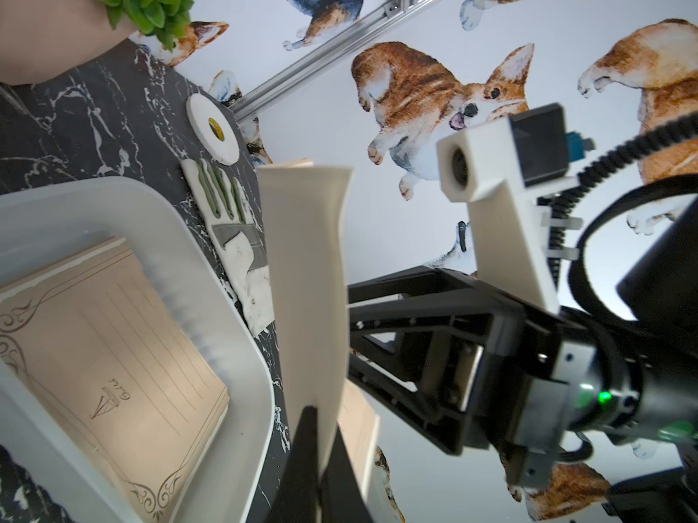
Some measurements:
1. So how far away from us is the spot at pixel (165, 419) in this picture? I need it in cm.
The distance from the camera to the spot at pixel (165, 419) is 22.5cm.
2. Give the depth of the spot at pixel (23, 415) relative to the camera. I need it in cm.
The estimated depth of the spot at pixel (23, 415) from the camera is 11.4cm.
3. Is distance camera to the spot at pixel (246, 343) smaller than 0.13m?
no
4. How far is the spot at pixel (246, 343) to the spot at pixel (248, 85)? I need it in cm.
The estimated distance from the spot at pixel (248, 85) to the spot at pixel (246, 343) is 57.3cm.
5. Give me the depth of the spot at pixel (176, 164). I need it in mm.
In this image, the depth of the spot at pixel (176, 164) is roughly 370mm.
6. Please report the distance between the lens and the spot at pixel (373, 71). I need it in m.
The range from the camera to the spot at pixel (373, 71) is 0.628m.
